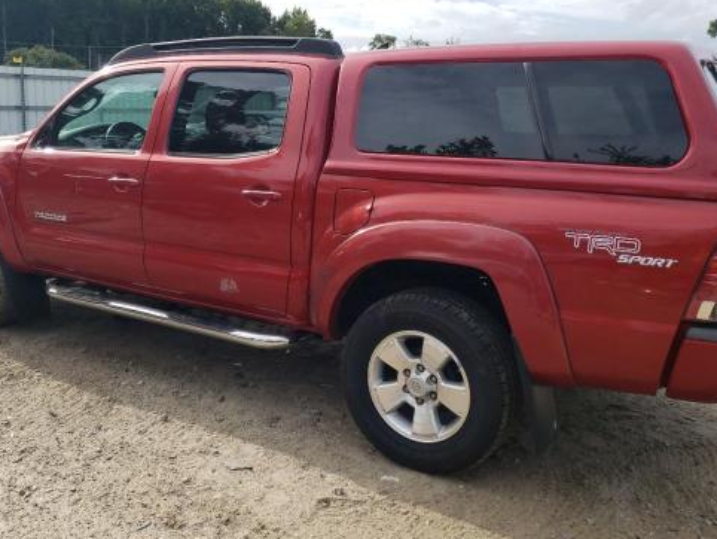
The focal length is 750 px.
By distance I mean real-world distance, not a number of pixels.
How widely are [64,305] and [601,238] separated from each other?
441 centimetres

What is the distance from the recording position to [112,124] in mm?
4502

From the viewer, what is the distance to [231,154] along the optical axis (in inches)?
153

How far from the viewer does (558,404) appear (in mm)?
4234

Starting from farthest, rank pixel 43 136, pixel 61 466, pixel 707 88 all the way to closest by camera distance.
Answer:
pixel 43 136, pixel 61 466, pixel 707 88

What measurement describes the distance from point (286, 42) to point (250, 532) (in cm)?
241

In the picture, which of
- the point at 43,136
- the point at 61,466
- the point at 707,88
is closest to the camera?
the point at 707,88

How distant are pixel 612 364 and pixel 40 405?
2947 millimetres

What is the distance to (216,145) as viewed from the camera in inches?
156

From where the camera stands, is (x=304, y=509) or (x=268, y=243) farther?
(x=268, y=243)

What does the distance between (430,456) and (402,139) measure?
1430 millimetres

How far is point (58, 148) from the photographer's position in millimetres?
4647

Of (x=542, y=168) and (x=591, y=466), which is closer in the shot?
(x=542, y=168)

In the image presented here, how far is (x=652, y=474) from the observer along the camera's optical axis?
3.50 metres

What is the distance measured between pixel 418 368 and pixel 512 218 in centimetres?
80

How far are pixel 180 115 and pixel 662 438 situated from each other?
3.07m

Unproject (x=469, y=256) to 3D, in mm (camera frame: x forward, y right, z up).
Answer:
(3088, 454, 52)

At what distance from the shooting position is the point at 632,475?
11.4 feet

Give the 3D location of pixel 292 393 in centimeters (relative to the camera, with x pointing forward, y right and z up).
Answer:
(430, -38, -71)

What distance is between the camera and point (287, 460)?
355 cm

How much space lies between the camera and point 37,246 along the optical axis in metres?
4.74

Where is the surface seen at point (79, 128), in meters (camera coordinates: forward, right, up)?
(4.60, -1.71, 0.86)

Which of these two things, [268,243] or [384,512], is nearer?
[384,512]
